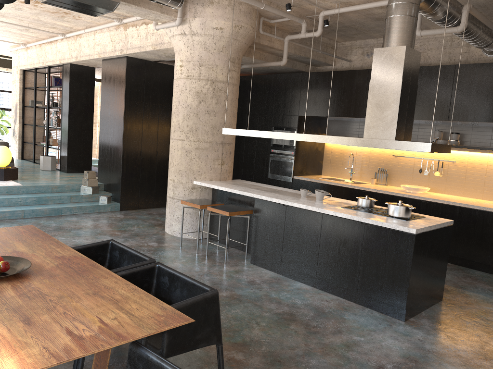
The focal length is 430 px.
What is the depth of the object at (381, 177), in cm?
828.4
